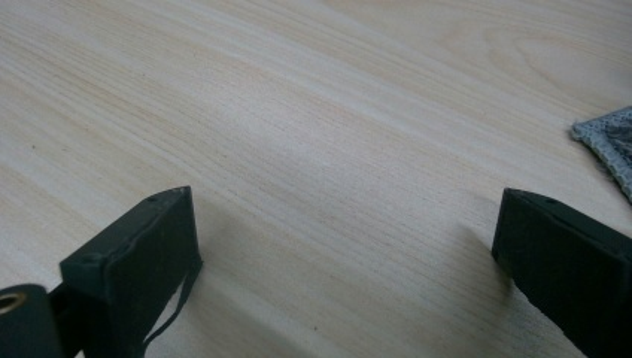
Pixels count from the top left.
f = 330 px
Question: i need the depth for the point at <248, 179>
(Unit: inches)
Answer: roughly 4.3 in

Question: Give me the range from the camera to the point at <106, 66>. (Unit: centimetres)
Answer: roughly 13.3 cm

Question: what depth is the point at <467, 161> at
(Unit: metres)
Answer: roughly 0.112 m

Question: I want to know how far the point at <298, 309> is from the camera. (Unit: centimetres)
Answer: roughly 9.1 cm

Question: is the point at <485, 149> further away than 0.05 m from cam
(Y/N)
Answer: Y

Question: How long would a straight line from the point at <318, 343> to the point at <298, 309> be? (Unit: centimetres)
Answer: roughly 1.0 cm

